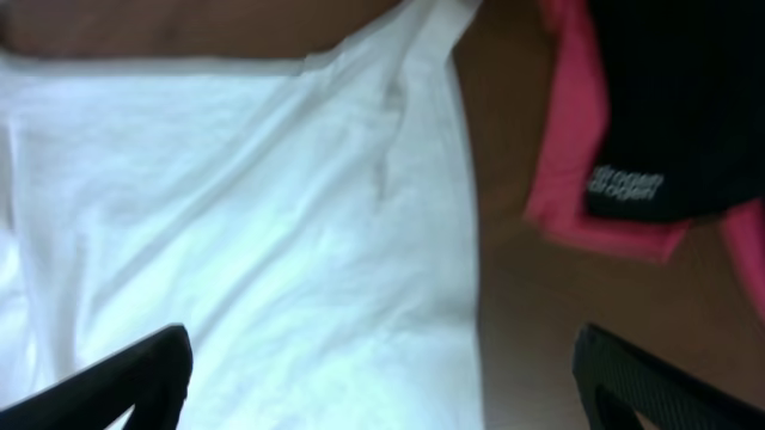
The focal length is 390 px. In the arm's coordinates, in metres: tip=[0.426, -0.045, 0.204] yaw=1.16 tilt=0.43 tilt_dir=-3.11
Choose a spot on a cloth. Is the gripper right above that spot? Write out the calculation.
Cloth: at (237, 191)
Spot straight below the gripper: (433, 246)
Gap right in the picture ≈ -0.171 m
Gap up in the picture ≈ 0.042 m
Picture right, in the arm's axes = (cos(yaw), sin(yaw)) = (cos(1.16), sin(1.16)) = (0.399, 0.917)
Picture up, in the arm's axes = (-sin(yaw), cos(yaw)) = (-0.917, 0.399)
Move = gap right × picture right + gap up × picture up = -0.171 × (0.399, 0.917) + 0.042 × (-0.917, 0.399) = (-0.107, -0.140) m
New position = tip + move = (0.426, -0.045) + (-0.107, -0.140) = (0.319, -0.185) m
Length of the move = √((-0.107)² + (-0.140)²) = 0.176 m
Lined up (within 0.02 m)? 0.176 ≥ 0.02, so no
